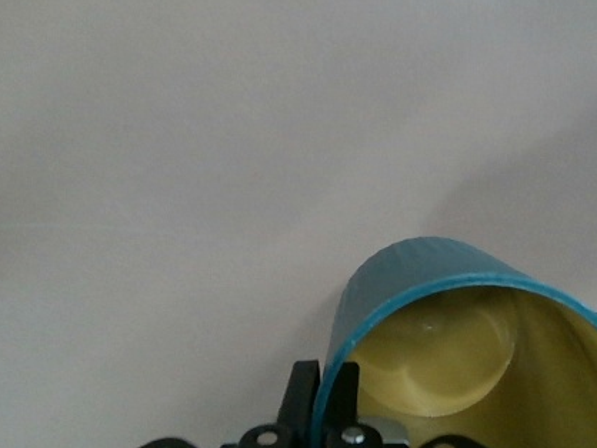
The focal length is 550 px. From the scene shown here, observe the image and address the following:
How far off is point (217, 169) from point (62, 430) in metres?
0.186

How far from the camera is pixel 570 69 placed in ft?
0.859

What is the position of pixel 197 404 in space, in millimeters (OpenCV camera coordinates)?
(-57, 104, 334)

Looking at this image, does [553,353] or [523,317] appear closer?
[553,353]

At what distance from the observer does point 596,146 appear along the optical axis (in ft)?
0.882

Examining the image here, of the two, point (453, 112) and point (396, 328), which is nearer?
point (396, 328)

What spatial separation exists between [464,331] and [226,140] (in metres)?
0.159

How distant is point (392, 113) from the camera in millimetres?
280

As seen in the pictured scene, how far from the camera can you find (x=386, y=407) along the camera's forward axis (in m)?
0.211

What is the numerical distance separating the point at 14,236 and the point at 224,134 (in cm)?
13.3

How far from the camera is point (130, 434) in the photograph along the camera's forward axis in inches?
13.55

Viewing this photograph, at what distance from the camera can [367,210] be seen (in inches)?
11.55

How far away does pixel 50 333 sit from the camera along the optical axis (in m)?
0.336

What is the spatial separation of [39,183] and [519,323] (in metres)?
0.257

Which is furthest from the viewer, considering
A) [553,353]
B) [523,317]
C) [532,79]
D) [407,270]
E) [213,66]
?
[213,66]

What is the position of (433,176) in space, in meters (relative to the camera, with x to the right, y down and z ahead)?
(0.071, -0.025, 0.284)

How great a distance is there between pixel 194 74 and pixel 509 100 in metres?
0.163

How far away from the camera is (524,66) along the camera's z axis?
0.265 metres

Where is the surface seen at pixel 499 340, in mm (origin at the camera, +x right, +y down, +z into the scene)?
(76, 44, 205)

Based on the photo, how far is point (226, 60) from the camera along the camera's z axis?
0.286m

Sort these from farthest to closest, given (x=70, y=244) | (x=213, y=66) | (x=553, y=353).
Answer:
(x=70, y=244)
(x=213, y=66)
(x=553, y=353)

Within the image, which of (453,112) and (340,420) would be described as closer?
(340,420)

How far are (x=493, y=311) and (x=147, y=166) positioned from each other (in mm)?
195
